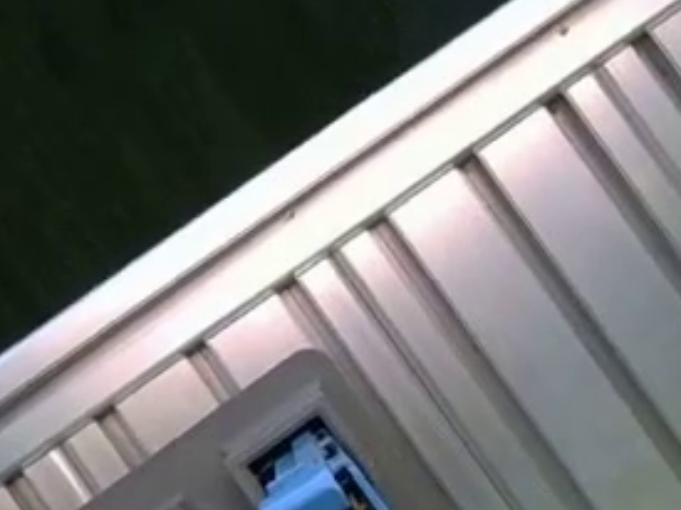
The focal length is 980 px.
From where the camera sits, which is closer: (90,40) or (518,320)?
(518,320)

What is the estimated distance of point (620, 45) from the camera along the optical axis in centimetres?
36.8

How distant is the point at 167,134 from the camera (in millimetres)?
1145

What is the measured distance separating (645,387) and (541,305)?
0.048 meters

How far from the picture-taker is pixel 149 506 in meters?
0.332

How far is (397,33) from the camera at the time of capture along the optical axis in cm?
116.3

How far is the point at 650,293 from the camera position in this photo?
36.0cm

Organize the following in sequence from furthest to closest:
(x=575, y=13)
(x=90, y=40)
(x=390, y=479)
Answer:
(x=90, y=40)
(x=575, y=13)
(x=390, y=479)

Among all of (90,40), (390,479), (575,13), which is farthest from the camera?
(90,40)

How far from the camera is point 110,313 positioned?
0.347m

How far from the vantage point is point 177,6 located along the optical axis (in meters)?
1.162

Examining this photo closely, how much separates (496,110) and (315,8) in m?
0.842

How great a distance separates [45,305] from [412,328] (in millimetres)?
852

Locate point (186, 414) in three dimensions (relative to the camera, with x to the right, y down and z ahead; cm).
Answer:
(-5.4, 5.6, 34.3)

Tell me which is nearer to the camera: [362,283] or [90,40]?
[362,283]

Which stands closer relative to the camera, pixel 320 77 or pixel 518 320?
pixel 518 320

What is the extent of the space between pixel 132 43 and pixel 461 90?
0.866m

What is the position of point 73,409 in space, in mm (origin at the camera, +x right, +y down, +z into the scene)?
(-95, 55, 343)

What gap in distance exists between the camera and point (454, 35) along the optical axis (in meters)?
1.170

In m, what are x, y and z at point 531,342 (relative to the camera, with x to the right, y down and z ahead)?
(0.069, 0.032, 0.356)

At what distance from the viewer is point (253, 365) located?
0.347 meters

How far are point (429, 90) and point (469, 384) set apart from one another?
10.7 cm

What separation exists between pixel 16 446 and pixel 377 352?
0.133m
